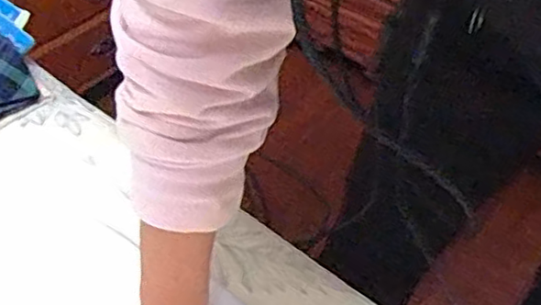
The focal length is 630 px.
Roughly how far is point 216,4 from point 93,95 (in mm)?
1154

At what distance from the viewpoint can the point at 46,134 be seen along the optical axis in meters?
0.671

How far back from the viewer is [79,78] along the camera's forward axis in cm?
133.2

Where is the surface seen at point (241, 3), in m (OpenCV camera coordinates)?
(-0.017, -0.079, 0.335)

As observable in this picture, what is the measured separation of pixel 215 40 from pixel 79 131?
0.370 m

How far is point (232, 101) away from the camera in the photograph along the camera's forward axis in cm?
38.0

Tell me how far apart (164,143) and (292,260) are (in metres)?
0.237

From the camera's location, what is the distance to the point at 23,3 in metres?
1.141

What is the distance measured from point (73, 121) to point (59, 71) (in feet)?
2.153

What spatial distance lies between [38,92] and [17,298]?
24.0 cm

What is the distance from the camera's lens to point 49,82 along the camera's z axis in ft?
2.431

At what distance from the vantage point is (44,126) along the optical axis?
67.7 centimetres

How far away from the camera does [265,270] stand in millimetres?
570

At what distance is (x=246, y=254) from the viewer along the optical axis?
580 mm

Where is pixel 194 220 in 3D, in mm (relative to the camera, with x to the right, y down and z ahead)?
(-51, 44, 416)

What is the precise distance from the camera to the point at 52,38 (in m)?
1.242

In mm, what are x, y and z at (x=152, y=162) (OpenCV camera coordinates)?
(-76, 6, 394)
